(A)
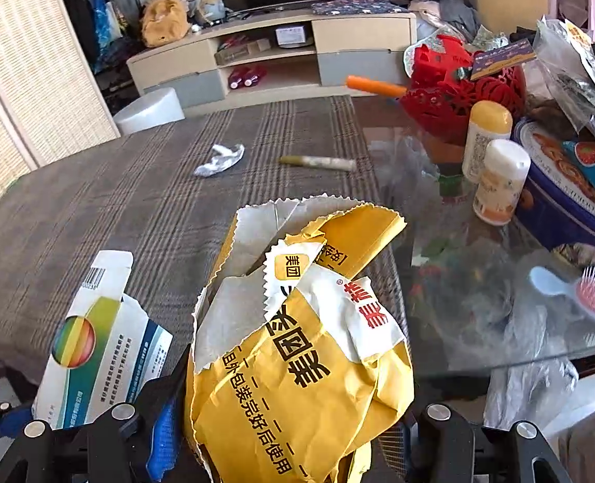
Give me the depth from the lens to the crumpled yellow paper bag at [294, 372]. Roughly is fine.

0.08 m

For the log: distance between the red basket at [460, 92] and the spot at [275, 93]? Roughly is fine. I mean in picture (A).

1.38 m

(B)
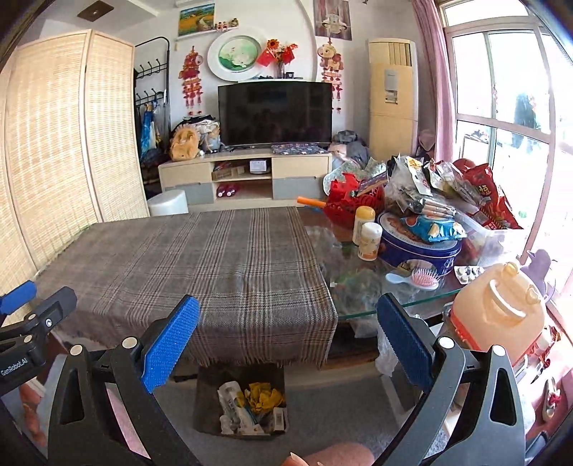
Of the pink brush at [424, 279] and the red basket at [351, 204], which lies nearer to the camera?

the pink brush

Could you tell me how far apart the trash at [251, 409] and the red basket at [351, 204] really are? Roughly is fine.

0.60 m

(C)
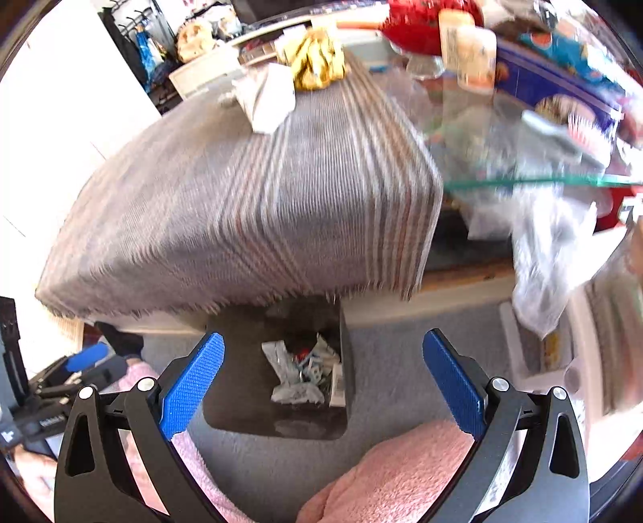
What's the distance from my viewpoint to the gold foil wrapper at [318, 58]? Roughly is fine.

0.23 m

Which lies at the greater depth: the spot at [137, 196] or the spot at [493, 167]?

the spot at [137, 196]

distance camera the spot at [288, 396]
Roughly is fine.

0.37 m

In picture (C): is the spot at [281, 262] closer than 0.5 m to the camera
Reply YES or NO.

YES

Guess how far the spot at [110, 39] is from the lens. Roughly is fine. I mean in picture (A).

1.52 m

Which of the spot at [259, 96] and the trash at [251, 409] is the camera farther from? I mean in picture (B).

the spot at [259, 96]

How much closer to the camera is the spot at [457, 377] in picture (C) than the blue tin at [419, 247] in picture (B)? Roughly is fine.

0.36 m

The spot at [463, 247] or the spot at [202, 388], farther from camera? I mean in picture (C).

the spot at [463, 247]

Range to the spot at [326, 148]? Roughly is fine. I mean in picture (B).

1.99 m

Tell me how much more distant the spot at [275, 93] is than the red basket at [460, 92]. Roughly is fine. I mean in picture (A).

1.21 m

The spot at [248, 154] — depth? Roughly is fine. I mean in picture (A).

0.46 m

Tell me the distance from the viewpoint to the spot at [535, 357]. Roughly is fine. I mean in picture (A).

0.21 m

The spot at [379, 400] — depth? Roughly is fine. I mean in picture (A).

0.07 m

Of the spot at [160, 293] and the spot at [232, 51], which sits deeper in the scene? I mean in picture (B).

the spot at [232, 51]

